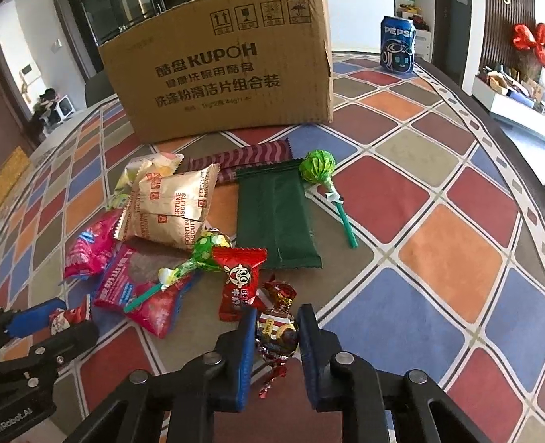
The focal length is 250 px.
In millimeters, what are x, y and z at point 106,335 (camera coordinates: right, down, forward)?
(-117, 76, 129)

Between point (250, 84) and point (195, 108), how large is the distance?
0.064m

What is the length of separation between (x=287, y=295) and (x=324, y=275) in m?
0.029

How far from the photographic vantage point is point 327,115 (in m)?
0.219

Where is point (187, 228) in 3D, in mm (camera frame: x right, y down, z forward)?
(-56, 4, 155)

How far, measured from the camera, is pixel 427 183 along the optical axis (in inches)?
6.57

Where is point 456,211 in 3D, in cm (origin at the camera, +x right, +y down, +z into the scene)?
(13.7, -1.1, 14.7)

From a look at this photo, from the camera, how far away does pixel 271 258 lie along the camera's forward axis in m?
0.138

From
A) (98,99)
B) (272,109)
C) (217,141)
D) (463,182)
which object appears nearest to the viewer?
(463,182)

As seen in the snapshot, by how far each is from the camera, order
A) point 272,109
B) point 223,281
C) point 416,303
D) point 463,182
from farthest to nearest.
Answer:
1. point 272,109
2. point 463,182
3. point 223,281
4. point 416,303

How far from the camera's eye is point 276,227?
14.9 cm

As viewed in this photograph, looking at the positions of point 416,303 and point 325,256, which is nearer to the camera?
point 416,303

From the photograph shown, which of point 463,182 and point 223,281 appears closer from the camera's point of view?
point 223,281

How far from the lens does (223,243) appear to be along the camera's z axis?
0.135 meters

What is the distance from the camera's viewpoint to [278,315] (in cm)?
10.9

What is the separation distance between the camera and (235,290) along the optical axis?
12.1cm

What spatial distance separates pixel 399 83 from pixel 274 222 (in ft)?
1.081

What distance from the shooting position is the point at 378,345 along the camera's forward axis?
104 millimetres

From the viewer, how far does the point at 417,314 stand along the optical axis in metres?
0.109

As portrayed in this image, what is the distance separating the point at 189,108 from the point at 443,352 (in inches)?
11.37

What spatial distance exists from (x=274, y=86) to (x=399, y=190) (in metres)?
0.140

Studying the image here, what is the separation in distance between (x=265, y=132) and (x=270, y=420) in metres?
0.238

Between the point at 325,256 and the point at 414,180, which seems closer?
the point at 325,256
